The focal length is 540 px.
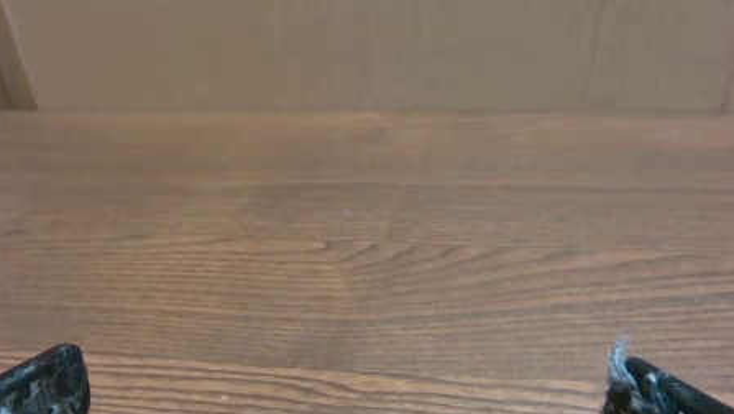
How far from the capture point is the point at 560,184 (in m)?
0.468

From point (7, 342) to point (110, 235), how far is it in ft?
0.377

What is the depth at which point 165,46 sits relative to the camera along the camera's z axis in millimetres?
607

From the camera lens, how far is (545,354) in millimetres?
314

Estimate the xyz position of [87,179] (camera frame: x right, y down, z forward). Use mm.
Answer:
(-273, -27, 512)

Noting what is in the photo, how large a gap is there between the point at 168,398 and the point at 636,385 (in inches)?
10.70

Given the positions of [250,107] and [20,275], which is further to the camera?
[250,107]

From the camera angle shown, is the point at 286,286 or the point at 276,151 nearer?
the point at 286,286

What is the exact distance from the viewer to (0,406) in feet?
0.236

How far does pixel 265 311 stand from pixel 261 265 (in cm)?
4.8

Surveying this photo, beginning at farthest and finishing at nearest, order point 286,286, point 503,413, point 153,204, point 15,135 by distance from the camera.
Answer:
point 15,135, point 153,204, point 286,286, point 503,413

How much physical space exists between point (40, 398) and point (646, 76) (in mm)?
625

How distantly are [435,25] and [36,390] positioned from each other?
1.794 feet

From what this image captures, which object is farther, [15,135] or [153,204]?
[15,135]

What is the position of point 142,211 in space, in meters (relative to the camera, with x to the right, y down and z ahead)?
(-0.196, 0.003, 0.459)

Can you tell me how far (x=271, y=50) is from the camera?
1.957 feet

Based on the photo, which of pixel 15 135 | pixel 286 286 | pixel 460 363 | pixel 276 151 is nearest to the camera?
pixel 460 363

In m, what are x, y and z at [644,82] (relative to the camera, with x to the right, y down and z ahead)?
(0.299, -0.134, 0.575)

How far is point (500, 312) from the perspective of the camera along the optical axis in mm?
343

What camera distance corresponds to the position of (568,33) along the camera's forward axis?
55.5cm

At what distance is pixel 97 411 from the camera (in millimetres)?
291

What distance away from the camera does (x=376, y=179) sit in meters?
0.489

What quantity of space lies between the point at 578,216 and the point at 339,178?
0.208 metres
